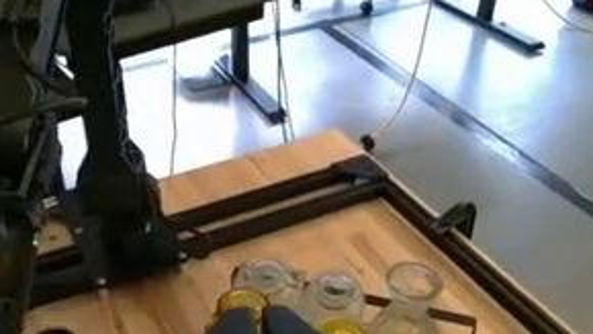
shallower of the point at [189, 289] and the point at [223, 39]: the point at [189, 289]
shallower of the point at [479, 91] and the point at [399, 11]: the point at [479, 91]
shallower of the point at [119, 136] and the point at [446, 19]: the point at [119, 136]
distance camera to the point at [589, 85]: 3.14 metres
